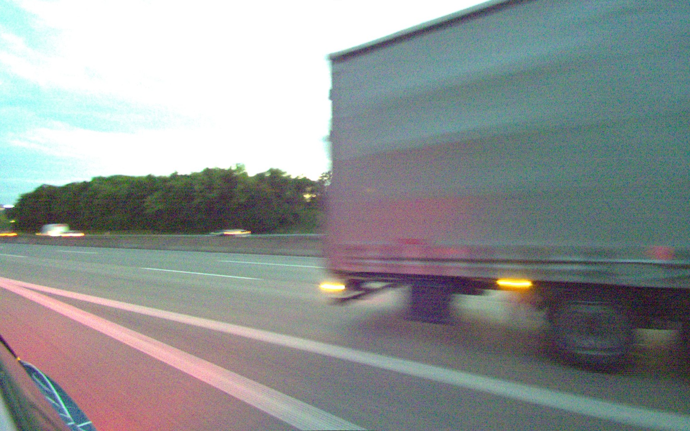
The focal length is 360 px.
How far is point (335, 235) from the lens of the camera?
5.13m

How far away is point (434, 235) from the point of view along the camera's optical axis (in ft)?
14.2

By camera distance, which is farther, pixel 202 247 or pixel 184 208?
pixel 184 208

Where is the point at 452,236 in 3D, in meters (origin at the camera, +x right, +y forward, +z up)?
(1.33, 4.20, -0.25)

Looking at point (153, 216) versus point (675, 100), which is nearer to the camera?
point (675, 100)

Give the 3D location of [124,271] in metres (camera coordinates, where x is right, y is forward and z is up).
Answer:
(-7.49, 12.49, -1.94)

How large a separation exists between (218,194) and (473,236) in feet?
230

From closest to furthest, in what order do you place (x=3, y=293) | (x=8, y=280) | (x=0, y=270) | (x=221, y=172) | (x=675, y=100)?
(x=675, y=100) → (x=3, y=293) → (x=8, y=280) → (x=0, y=270) → (x=221, y=172)

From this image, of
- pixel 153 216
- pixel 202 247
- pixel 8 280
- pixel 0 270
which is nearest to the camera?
pixel 8 280

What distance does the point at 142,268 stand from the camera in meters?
13.5

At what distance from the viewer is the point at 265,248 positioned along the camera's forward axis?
68.0 ft

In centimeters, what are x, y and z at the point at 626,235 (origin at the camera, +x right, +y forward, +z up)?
(267, 334, -19)

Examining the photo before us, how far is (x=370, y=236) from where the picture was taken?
481 cm

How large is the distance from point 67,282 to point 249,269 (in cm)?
525

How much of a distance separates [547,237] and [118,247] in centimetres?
3319

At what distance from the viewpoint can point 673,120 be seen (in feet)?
10.4

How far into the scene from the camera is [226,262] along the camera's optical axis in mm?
15887

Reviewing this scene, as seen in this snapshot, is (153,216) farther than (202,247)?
Yes

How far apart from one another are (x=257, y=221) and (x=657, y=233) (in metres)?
68.2

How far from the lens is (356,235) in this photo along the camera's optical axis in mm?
4933

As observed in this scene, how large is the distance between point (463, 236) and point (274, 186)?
2756 inches

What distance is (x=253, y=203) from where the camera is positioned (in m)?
71.3

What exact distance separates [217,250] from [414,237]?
67.1 feet
